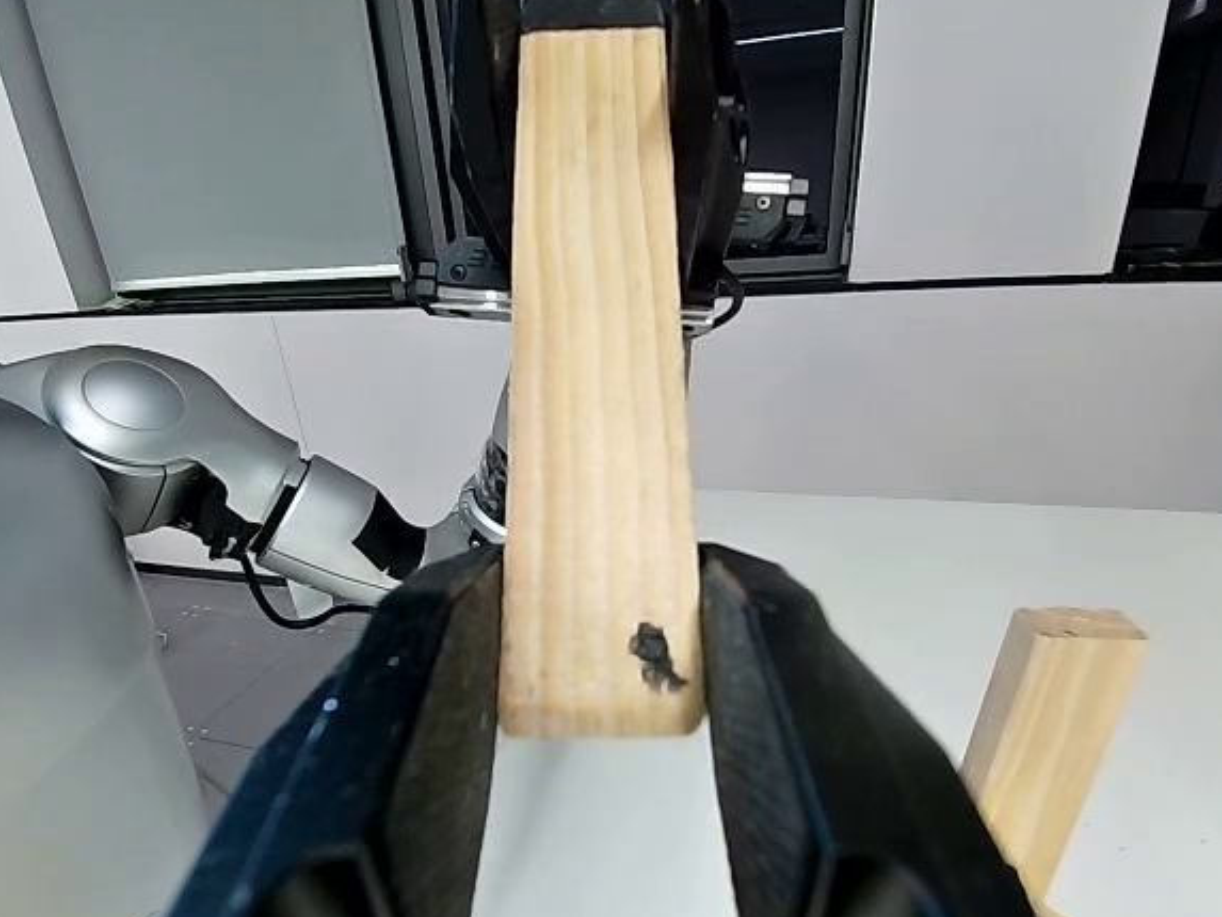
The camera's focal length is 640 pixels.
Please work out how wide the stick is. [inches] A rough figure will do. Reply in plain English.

Roughly 1 in.

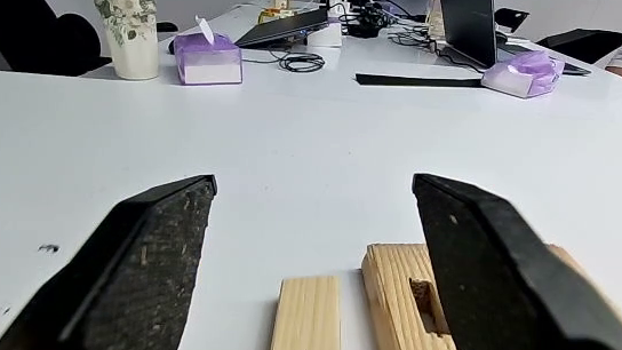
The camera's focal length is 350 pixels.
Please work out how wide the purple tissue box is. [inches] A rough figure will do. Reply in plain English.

Roughly 3 in.

